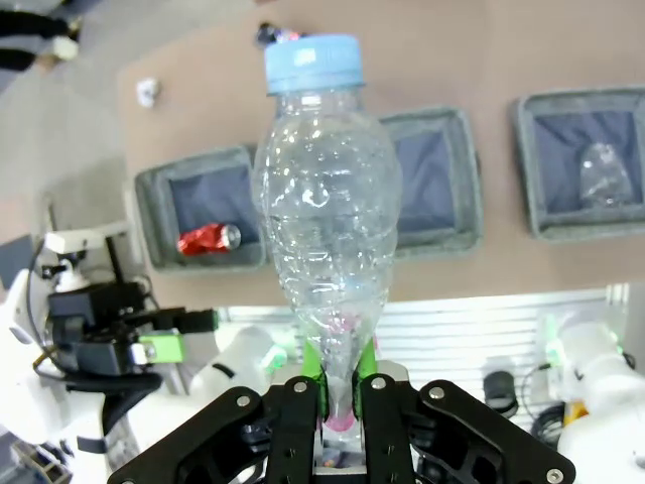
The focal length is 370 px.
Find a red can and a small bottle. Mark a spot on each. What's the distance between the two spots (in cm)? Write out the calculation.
Red can: pixel (216, 237), depth ≈ 69.3 cm
Small bottle: pixel (328, 168), depth ≈ 9.9 cm
Offset across the image ≈ 20.6 cm
Depth offset = 69.3 - 9.9 = 59.4 cm
Straight-line distance = √(offset across the image² + depth offset²) = √(20.6² + 59.4²) = 62.9 cm
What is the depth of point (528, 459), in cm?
7.0
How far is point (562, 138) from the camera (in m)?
0.491
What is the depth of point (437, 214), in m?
0.592
